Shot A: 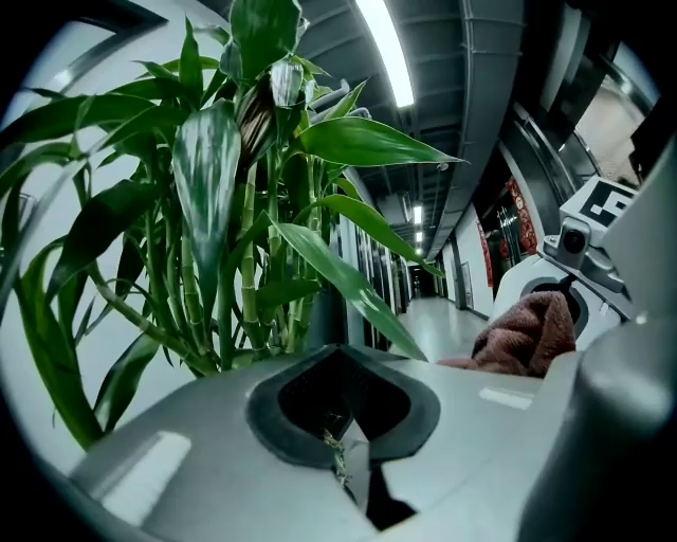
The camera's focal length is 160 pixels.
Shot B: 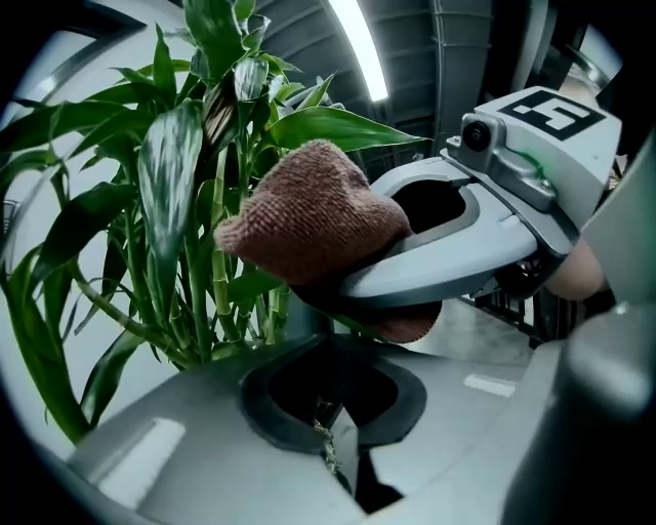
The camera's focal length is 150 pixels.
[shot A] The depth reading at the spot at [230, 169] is 0.08 meters.
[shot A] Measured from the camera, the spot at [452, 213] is 3.59 meters away.
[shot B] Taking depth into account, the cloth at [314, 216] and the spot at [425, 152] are 3.40 meters apart.
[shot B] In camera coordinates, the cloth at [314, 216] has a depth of 0.06 meters.
